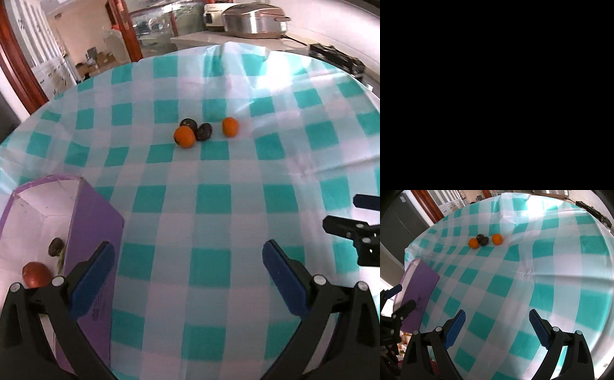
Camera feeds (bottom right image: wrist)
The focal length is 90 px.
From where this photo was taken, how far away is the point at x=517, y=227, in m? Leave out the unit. 0.272
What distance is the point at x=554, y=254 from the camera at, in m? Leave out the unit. 0.135
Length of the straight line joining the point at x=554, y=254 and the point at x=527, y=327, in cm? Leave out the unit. 15.6
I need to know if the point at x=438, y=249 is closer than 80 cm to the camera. Yep
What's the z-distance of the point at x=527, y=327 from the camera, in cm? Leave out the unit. 16.9
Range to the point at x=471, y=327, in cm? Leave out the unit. 20.2
